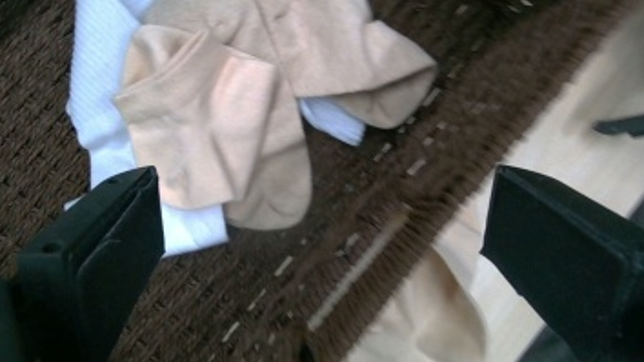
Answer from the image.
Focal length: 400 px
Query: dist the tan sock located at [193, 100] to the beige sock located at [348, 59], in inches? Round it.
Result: 4
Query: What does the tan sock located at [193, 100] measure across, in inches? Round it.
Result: 3
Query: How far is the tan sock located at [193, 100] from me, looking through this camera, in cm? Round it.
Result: 20
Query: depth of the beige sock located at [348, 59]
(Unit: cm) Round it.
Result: 23
